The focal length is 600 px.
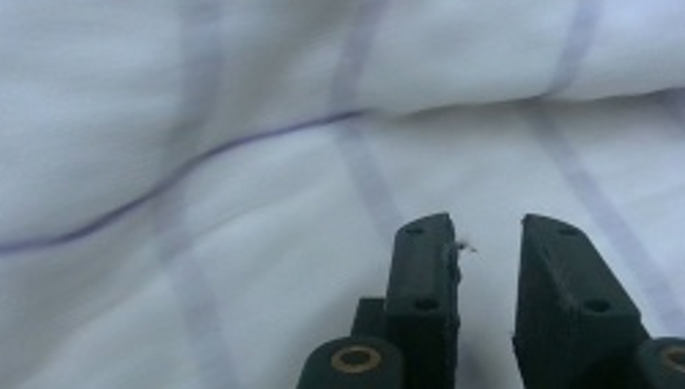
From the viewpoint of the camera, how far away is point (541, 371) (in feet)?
0.259

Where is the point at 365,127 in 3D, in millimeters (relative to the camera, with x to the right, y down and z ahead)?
(6, -17, 152)

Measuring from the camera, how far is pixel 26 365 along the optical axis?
0.130 m

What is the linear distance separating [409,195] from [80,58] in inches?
3.21

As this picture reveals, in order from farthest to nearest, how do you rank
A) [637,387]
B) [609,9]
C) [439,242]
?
[609,9] > [439,242] > [637,387]

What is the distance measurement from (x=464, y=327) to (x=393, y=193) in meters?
0.039

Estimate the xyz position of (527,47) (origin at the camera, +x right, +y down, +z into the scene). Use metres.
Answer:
(0.043, -0.034, 0.135)

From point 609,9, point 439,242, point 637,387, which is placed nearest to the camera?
point 637,387

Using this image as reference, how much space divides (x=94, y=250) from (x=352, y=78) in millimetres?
71

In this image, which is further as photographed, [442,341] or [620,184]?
[620,184]

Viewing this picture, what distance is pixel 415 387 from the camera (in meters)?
0.074

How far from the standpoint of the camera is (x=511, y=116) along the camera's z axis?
0.149 metres

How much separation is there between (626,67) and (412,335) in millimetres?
95

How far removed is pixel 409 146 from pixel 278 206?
3.5 cm

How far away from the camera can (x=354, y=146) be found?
0.491 feet

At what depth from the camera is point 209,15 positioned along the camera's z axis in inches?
5.59

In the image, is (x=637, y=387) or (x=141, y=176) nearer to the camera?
(x=637, y=387)

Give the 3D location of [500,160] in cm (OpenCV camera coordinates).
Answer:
(3.9, -0.8, 14.3)

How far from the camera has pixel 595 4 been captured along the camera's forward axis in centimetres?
13.1

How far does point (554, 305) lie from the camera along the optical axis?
0.247 feet

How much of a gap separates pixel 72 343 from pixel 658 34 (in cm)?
14.5

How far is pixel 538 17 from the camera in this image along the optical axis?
13.3 cm
